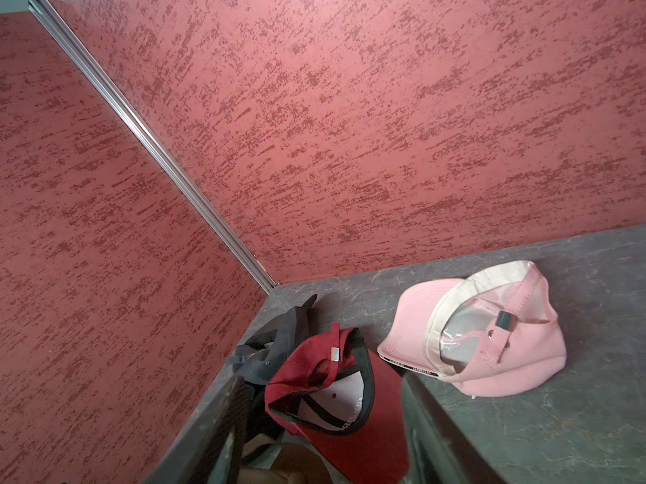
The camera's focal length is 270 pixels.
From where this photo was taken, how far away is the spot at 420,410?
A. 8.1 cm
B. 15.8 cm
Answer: A
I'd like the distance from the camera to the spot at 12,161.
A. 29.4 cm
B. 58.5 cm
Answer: B
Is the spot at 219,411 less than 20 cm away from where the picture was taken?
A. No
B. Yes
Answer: B
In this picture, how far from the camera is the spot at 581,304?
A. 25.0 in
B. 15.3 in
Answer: B
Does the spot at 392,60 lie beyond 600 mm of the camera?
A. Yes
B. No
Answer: B
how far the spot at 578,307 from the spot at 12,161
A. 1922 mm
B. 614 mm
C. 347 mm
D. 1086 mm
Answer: D
